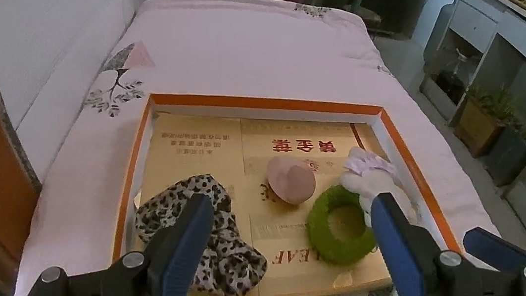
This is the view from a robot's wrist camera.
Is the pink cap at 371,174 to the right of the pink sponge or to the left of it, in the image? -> right
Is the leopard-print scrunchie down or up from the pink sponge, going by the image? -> down
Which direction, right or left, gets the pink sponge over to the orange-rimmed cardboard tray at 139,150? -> left
